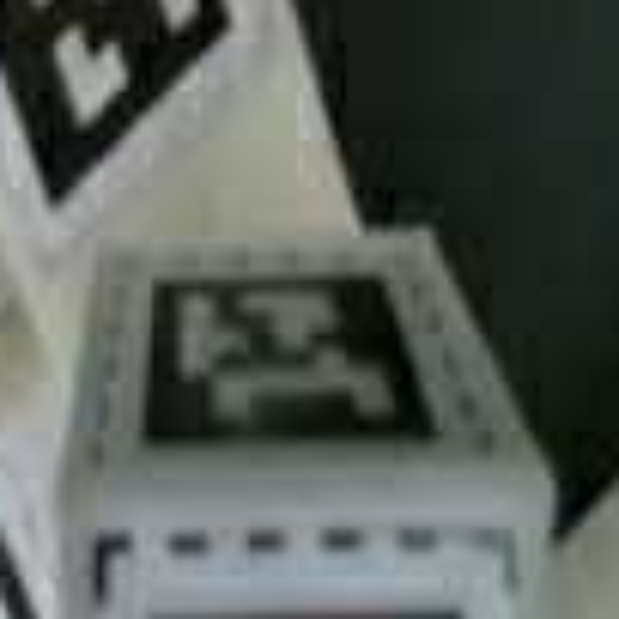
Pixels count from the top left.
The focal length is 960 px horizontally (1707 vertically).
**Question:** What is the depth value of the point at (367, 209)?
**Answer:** 199 millimeters.

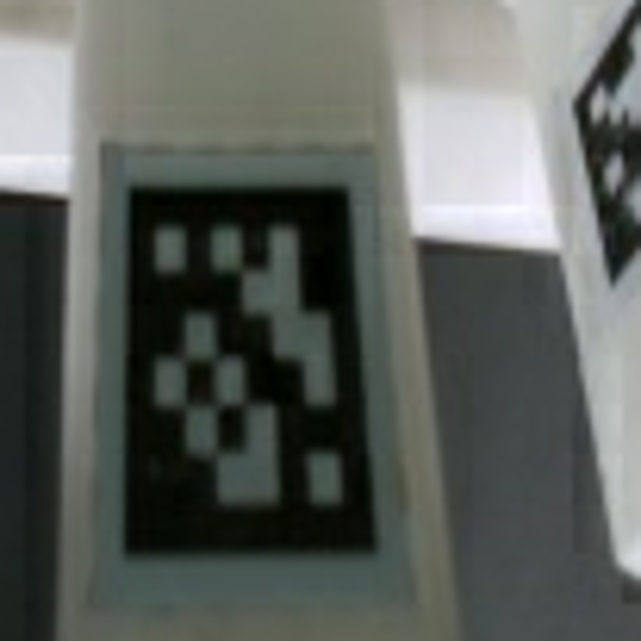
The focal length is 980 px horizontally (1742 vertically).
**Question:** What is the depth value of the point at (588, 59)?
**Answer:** 143 millimeters.

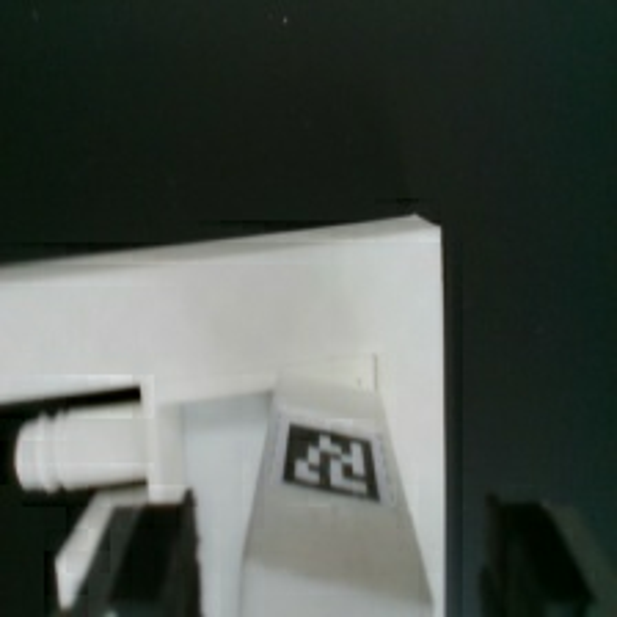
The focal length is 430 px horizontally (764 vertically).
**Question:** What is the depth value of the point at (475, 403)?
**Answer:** 165 millimeters.

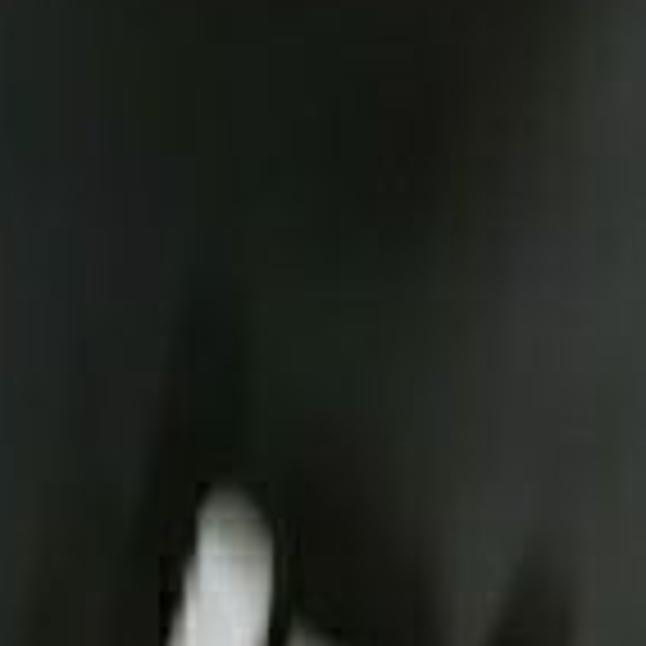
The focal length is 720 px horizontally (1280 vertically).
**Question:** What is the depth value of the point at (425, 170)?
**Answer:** 126 millimeters.

